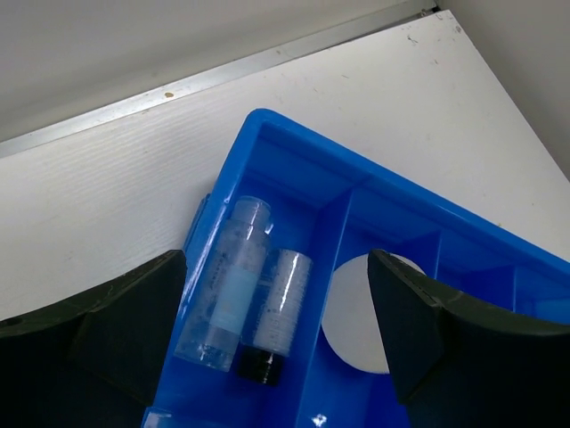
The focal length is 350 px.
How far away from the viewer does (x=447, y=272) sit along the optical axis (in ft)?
1.091

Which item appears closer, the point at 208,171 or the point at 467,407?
the point at 467,407

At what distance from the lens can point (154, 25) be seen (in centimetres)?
25.7

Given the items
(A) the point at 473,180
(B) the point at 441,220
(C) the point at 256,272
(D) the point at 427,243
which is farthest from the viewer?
(A) the point at 473,180

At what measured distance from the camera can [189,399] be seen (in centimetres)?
22.6

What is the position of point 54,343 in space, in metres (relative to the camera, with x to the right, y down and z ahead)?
(-0.046, 0.025, 0.068)

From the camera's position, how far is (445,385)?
0.078m

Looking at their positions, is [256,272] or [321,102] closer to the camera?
[256,272]

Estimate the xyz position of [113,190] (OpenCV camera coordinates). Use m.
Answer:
(-0.126, -0.021, 0.252)

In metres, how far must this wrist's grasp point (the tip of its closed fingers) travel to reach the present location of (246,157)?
0.077

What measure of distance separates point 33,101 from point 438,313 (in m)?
0.280

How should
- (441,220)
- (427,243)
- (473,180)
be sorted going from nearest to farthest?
(441,220) < (427,243) < (473,180)

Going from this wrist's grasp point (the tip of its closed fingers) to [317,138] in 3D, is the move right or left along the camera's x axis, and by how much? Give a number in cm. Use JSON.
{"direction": "right", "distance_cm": 2.5}

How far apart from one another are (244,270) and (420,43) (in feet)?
1.256

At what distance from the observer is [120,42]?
0.248 m

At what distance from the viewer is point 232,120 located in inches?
11.93

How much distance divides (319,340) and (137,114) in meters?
0.227

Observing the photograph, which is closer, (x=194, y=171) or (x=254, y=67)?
(x=194, y=171)

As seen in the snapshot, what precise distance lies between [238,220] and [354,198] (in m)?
0.089

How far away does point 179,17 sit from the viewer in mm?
268

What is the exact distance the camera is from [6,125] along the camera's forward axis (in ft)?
0.780

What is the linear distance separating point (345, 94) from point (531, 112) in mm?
316

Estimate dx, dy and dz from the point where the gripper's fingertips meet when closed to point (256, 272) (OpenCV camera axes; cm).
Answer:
(-1.5, 1.9, 8.3)

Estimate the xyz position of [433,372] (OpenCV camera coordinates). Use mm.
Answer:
(36, 38, 85)

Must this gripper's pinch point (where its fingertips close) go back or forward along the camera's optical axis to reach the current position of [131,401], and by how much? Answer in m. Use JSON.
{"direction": "back", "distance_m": 0.049}

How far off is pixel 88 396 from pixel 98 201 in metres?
0.196

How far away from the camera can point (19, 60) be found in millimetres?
209
